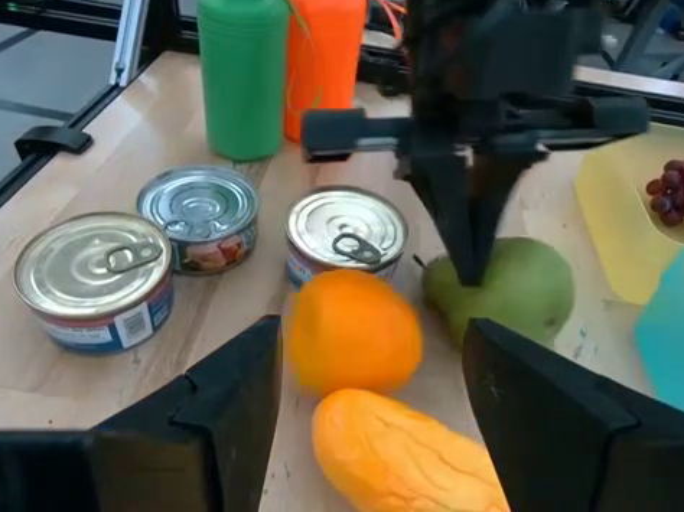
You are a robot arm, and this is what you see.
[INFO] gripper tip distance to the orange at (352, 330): 134 mm.
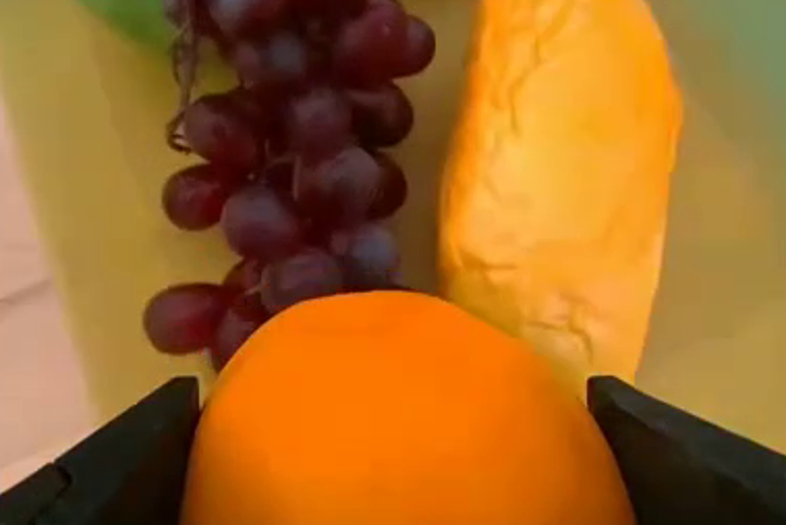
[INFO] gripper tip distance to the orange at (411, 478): 34 mm.
